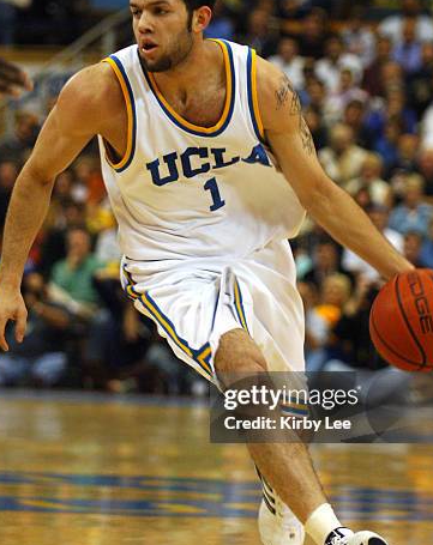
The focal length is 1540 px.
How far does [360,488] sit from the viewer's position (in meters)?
7.07

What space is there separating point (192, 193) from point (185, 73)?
395 mm

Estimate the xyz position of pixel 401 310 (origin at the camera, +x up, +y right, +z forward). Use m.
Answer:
(-0.12, 0.58, 4.85)

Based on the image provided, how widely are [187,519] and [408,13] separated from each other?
1008cm

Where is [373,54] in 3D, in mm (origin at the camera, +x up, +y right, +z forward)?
(2128, 1532, 15054)

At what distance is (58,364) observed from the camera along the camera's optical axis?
42.5 ft

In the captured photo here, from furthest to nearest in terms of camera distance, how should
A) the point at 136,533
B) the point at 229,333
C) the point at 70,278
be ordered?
the point at 70,278 > the point at 136,533 > the point at 229,333

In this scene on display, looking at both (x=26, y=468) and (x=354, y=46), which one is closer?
(x=26, y=468)

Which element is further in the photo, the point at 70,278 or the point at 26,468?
the point at 70,278

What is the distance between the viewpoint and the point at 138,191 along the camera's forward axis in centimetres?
514

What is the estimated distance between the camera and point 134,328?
12600 mm

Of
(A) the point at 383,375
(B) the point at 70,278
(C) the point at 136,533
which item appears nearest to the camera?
(C) the point at 136,533

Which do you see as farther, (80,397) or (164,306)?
(80,397)

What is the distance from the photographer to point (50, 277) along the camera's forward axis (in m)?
13.6

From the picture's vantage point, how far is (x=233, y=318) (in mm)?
4843

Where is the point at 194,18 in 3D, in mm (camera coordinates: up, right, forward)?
(823, -70, 4999)

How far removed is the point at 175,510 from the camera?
624 cm

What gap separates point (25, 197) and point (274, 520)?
1.32m

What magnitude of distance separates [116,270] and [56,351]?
0.86 metres

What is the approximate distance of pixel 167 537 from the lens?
5540 mm

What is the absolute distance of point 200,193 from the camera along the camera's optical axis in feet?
16.8

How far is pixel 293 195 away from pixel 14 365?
819 cm

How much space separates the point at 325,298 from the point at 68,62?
5699 mm
